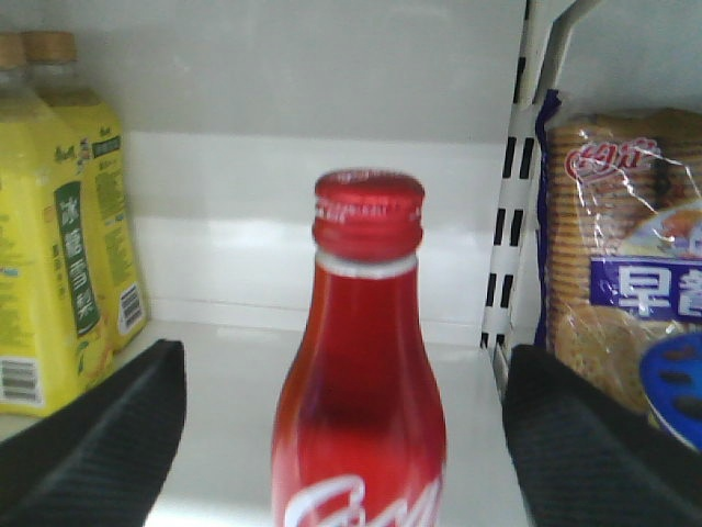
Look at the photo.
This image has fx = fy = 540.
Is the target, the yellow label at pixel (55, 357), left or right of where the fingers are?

left

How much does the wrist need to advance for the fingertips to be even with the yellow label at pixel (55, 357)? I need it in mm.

about 170 mm

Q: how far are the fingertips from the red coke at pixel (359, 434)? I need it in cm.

about 2.1 cm

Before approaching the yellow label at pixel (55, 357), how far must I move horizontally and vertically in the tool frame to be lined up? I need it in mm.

165 mm to the left, 101 mm down

